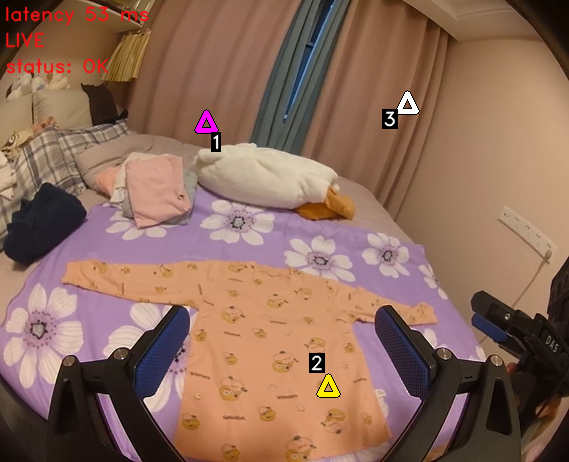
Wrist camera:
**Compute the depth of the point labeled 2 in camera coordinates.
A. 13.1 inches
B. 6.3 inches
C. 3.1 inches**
A. 13.1 inches

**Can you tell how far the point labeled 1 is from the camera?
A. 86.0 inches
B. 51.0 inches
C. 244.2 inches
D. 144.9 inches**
B. 51.0 inches

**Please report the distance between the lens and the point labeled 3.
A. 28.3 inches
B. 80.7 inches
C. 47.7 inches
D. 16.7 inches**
C. 47.7 inches

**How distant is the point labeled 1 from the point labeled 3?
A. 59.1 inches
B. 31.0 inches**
A. 59.1 inches

